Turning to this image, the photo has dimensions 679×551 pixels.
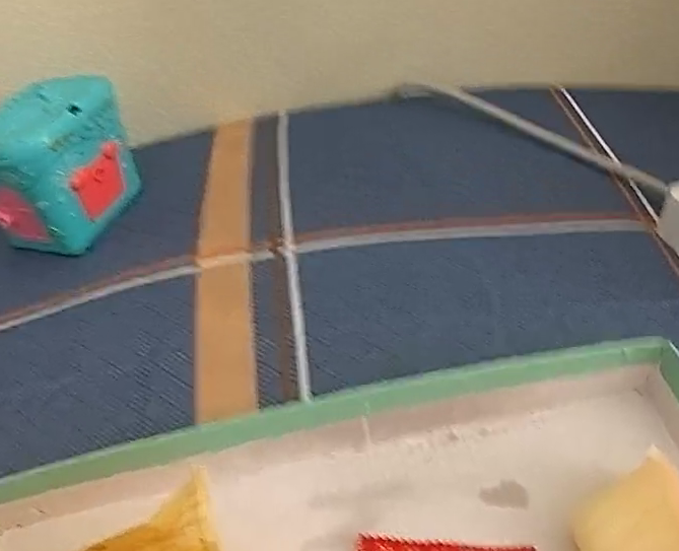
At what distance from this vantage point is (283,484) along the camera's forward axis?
0.726 ft

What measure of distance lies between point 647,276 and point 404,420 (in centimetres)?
15.5

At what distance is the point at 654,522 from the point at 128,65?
0.401 metres

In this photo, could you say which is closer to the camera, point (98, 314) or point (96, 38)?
point (98, 314)

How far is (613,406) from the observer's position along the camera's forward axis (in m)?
0.233

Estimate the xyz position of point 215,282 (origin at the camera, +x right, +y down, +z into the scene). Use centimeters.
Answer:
(-6.0, 0.2, 30.2)

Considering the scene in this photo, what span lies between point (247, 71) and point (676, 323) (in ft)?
1.017

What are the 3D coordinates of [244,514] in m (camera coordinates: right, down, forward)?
(-0.036, 0.086, 0.214)

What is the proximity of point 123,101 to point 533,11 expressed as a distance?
286 mm

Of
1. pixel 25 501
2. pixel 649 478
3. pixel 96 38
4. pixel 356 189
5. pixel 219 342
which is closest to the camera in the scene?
pixel 649 478

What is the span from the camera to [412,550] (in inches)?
7.60

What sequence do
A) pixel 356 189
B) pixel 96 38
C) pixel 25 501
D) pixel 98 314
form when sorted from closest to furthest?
pixel 25 501
pixel 98 314
pixel 356 189
pixel 96 38

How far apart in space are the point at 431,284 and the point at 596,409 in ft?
0.311

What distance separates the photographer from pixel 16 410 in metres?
0.263

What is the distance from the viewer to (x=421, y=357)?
0.259 m

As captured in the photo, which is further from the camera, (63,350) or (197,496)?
(63,350)

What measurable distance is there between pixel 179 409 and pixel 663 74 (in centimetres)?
43.7

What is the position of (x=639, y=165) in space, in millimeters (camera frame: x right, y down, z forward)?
(185, -81, 365)

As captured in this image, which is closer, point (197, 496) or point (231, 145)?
point (197, 496)

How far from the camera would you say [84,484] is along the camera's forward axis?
21.3cm

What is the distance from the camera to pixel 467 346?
0.855ft

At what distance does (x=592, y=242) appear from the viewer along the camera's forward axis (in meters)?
0.309

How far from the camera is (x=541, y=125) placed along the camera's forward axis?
1.307 ft
